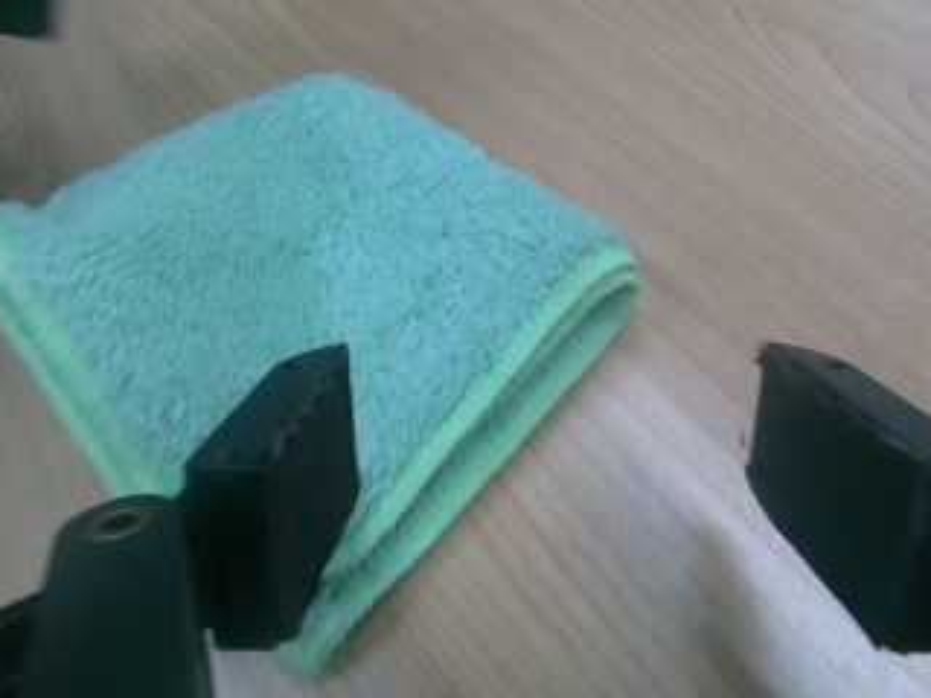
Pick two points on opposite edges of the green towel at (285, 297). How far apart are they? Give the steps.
Physical size: about 12.2 cm
Endpoints: (107, 482), (447, 130)
Size in the image = sqrt((447 - 107)^2 + (482 - 130)^2) = 489 px
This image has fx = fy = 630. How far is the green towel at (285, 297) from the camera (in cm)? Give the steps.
Depth = focal length * physical size / size in the image = 630 * 12.2 / 489 = 15.7 cm
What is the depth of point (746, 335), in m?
0.154
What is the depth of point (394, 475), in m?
0.132
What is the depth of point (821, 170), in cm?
17.6
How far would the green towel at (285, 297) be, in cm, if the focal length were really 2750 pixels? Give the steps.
Depth = focal length * physical size / size in the image = 2750 * 12.2 / 489 = 68.6 cm
